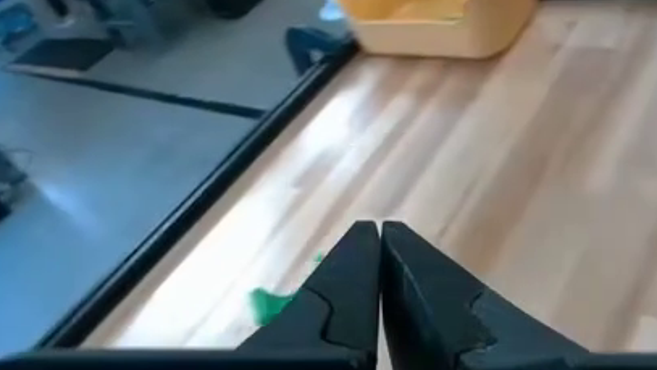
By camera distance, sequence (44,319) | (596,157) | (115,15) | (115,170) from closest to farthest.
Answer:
(596,157), (44,319), (115,170), (115,15)

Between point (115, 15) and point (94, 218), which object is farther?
point (115, 15)

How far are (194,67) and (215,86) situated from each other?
14.97 inches

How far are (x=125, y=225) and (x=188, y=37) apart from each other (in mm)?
1738

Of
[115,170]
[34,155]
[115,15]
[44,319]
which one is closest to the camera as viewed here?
[44,319]

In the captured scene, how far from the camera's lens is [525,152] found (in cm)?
40.6

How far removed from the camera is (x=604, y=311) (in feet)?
0.973

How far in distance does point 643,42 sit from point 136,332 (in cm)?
49.4

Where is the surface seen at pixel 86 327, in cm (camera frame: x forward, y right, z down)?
(44.0, -20.1, 11.7)

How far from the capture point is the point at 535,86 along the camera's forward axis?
1.500 feet

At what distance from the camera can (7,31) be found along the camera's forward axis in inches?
174.49

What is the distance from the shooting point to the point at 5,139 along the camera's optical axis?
333.0 cm

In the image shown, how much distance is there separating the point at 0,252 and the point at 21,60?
8.612 feet

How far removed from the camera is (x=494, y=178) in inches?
15.69

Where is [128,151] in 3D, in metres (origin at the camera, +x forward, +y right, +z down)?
(2.599, -0.993, -0.170)

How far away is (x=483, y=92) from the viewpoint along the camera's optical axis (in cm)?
47.9

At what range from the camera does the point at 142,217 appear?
2.122 metres

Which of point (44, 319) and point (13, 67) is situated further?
point (13, 67)

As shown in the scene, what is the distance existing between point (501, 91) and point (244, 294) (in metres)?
0.286

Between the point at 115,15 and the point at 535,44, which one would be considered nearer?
the point at 535,44

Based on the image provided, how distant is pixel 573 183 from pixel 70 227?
2320 mm

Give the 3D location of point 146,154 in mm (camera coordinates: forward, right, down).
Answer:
(2498, -869, -148)

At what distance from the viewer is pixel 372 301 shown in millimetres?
72
